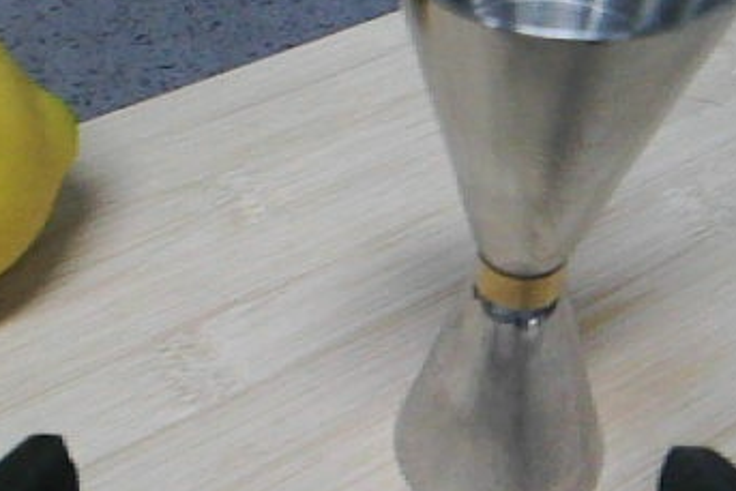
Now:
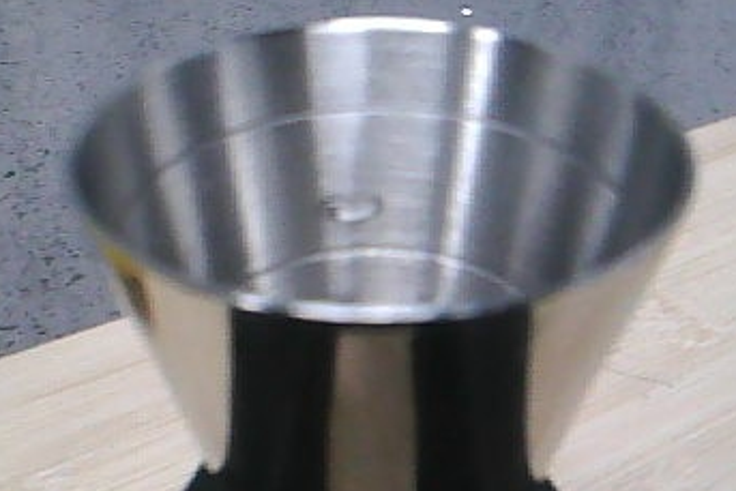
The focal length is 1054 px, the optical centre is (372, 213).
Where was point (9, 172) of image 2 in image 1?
out of view
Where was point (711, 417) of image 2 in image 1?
out of view
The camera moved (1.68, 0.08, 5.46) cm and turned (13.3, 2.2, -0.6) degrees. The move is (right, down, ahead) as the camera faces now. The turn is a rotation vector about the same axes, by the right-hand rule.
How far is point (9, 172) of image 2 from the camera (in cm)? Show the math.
Same point in image 1: out of view, so can't triangulate
Depth by eye ≈ 33.3 cm
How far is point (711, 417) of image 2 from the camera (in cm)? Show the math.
Same point in image 1: out of view, so can't triangulate
Depth by eye ≈ 22.3 cm
